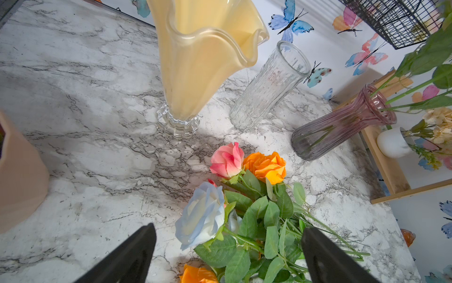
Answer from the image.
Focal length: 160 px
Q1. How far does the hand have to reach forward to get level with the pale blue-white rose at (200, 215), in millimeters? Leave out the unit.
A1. 72

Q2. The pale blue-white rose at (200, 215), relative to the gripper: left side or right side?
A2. left

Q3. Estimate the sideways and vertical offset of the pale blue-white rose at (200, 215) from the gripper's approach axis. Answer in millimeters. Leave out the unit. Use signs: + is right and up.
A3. -33, -69

